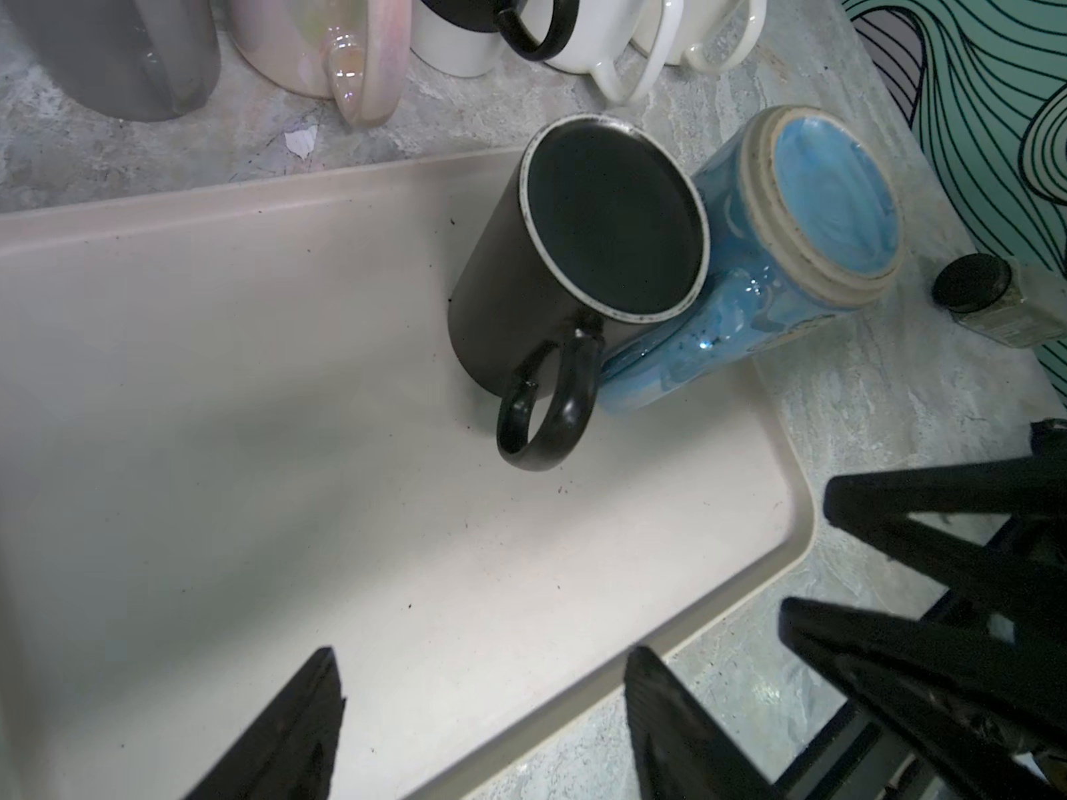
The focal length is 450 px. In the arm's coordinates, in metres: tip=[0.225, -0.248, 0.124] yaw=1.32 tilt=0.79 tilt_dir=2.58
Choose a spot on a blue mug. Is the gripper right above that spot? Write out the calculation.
Blue mug: at (793, 187)
Going straight down, the gripper lands at: (405, 599)
Offset right in the image ~ 0.125 m
Offset up in the image ~ 0.145 m
Image right, in the arm's axes = (cos(yaw), sin(yaw)) = (cos(1.32), sin(1.32)) = (0.248, 0.969)
Image up, in the arm's axes = (-sin(yaw), cos(yaw)) = (-0.969, 0.248)
Move = offset right * image right + offset up * image up = 0.125 * (0.248, 0.969) + 0.145 * (-0.969, 0.248) = (-0.110, 0.157) m
New position = tip + move = (0.225, -0.248) + (-0.110, 0.157) = (0.115, -0.091) m
Length of the move = sqrt((-0.110)**2 + 0.157**2) = 0.192 m
Lined up (within 0.02 m)? 0.192 >= 0.02, so no
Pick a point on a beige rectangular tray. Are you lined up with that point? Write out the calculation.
Beige rectangular tray: at (229, 485)
Going straight down, the gripper lands at: (405, 599)
Offset right in the image ~ -0.077 m
Offset up in the image ~ 0.045 m
Image right, in the arm's axes = (cos(yaw), sin(yaw)) = (cos(1.32), sin(1.32)) = (0.248, 0.969)
Image up, in the arm's axes = (-sin(yaw), cos(yaw)) = (-0.969, 0.248)
Move = offset right * image right + offset up * image up = -0.077 * (0.248, 0.969) + 0.045 * (-0.969, 0.248) = (-0.063, -0.063) m
New position = tip + move = (0.225, -0.248) + (-0.063, -0.063) = (0.162, -0.311) m
Length of the move = sqrt((-0.063)**2 + (-0.063)**2) = 0.089 m
Lined up (within 0.02 m)? 0.089 >= 0.02, so no
